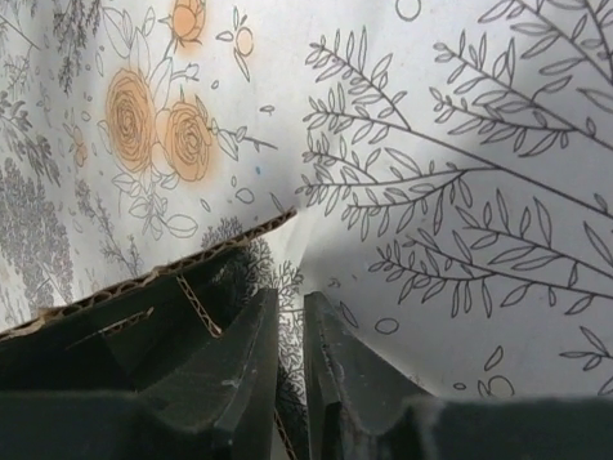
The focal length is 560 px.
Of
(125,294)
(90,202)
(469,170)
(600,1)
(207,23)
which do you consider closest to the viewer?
(600,1)

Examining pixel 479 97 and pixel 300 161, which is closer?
pixel 479 97

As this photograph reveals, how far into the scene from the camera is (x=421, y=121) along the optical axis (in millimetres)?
119

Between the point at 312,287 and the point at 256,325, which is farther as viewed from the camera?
the point at 312,287

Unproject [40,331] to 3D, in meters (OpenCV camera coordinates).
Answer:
(-0.060, 0.023, 0.124)

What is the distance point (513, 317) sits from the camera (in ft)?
0.366

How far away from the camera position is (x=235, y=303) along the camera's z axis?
0.593 ft

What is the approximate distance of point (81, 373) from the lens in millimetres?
148

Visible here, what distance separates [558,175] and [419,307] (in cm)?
4.3

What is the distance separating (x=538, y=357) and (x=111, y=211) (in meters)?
0.183

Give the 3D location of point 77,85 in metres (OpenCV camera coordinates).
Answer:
(-0.100, -0.063, 0.240)

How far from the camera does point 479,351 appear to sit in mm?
118

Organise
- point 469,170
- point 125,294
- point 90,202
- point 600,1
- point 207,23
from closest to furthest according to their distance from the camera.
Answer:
1. point 600,1
2. point 469,170
3. point 125,294
4. point 207,23
5. point 90,202

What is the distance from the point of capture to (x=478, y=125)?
11.0 centimetres

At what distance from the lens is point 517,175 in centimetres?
10.6

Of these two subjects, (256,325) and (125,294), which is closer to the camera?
(256,325)

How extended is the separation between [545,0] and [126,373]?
13.8cm

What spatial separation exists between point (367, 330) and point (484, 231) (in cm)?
4.3

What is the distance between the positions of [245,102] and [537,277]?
9.3cm

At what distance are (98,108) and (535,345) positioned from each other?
19.1 cm

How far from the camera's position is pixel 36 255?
12.58 inches

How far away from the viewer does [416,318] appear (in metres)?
0.129

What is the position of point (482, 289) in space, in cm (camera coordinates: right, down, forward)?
(3.6, 1.2, 11.5)
